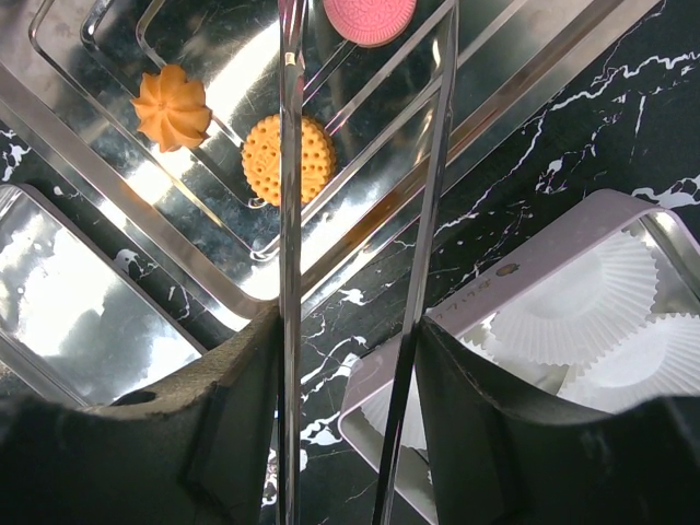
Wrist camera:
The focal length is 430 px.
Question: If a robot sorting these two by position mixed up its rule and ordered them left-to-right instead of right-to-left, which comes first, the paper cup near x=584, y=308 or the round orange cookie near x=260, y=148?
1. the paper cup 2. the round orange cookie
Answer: 2

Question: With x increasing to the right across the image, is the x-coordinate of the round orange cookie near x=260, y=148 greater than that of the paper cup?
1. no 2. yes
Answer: 1

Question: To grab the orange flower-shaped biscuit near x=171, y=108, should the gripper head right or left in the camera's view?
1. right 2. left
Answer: 2

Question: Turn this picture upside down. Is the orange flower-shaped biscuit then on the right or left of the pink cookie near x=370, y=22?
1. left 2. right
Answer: 2

